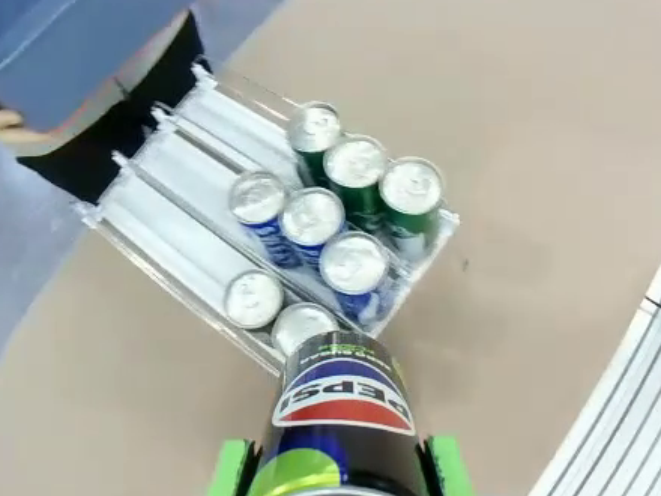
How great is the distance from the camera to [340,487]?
0.100 metres

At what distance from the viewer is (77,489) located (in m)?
0.532

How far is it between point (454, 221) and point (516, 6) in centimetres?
34.1

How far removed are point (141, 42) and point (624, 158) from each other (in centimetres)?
53.0

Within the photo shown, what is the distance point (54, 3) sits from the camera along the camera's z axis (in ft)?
1.574

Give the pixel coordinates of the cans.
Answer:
[316, 218]

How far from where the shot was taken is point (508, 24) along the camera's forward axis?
0.652 metres

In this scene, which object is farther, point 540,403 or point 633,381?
point 633,381

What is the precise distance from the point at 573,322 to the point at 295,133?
33.6 centimetres

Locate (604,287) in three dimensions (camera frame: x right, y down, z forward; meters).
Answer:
(0.291, 0.038, 0.524)

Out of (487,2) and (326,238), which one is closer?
(326,238)

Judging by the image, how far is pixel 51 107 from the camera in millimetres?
392

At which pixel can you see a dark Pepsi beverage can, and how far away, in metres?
(341,465), 0.107 metres

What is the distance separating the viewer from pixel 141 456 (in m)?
0.535

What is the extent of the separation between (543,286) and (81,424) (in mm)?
537

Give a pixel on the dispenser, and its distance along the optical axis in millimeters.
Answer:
(167,157), 647 millimeters

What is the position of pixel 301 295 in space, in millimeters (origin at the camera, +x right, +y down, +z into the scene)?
(-31, 49, 561)

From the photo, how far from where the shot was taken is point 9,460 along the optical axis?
1.818 feet

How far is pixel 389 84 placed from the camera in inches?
25.26

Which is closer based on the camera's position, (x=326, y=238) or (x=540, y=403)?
(x=326, y=238)
